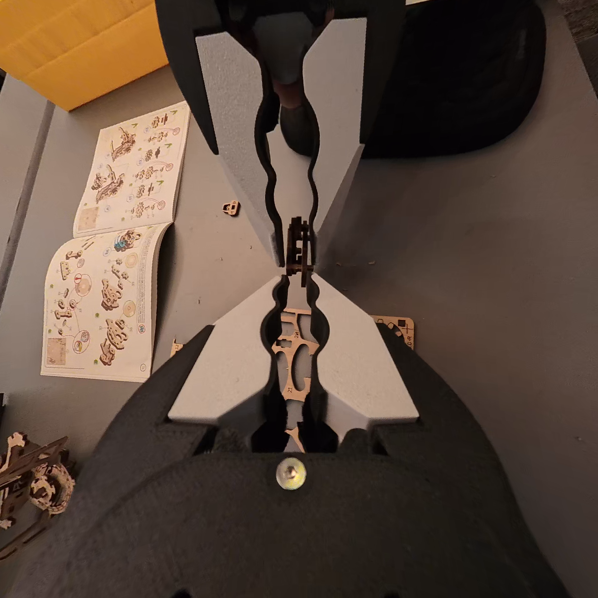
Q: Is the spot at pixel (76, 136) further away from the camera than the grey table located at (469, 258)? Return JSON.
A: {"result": true}
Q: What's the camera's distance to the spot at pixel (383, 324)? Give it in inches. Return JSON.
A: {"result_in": 3.7}
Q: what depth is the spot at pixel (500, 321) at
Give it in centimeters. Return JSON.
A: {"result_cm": 14.9}
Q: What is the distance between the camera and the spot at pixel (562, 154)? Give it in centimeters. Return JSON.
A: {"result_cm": 15.9}
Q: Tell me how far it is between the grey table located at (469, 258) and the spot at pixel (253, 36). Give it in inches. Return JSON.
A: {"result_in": 6.6}
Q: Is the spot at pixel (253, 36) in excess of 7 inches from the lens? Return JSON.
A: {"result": false}
